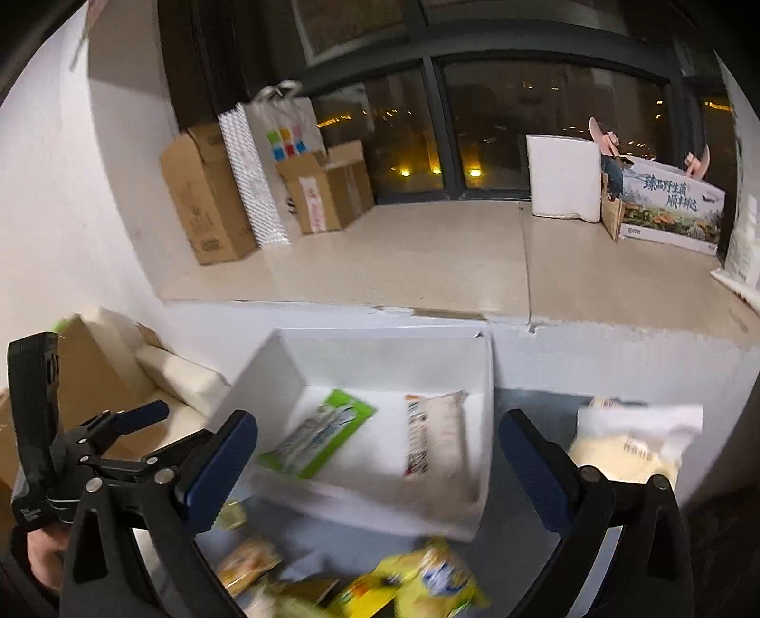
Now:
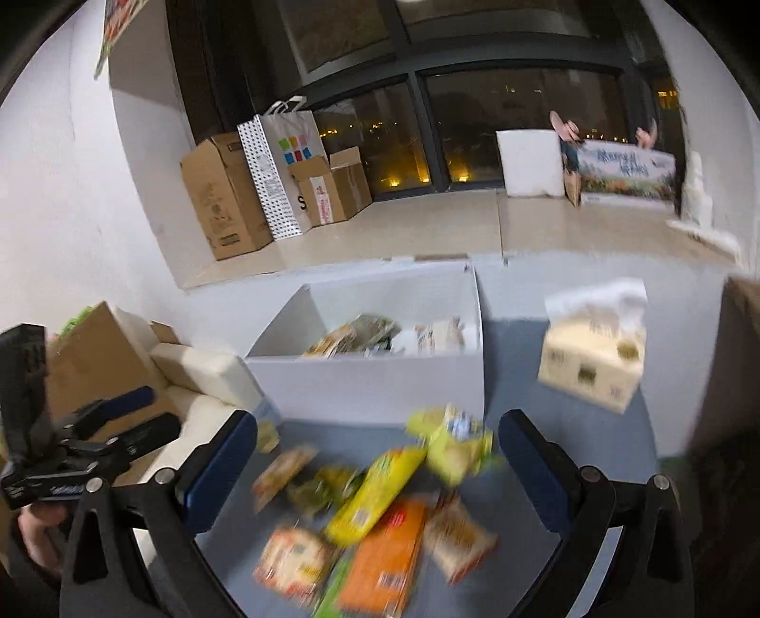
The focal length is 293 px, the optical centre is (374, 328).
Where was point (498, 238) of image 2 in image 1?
[524, 288]
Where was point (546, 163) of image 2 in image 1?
[582, 181]
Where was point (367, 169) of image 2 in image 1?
[372, 165]
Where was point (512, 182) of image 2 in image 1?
[540, 199]
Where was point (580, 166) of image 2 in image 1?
[625, 191]
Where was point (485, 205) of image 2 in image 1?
[505, 225]
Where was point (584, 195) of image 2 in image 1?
[625, 227]
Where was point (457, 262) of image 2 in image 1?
[469, 323]
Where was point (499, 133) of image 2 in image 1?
[530, 138]
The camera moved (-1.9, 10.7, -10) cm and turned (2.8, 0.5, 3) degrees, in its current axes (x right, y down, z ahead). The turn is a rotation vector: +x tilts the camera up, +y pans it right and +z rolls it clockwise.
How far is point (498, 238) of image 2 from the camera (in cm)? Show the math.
Match in image 1: (524, 288)
Lens distortion: too large to triangulate
Depth ≈ 44.0 cm
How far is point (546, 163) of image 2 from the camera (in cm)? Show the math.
Match in image 1: (582, 181)
Lens distortion: too large to triangulate
Depth ≈ 54.6 cm
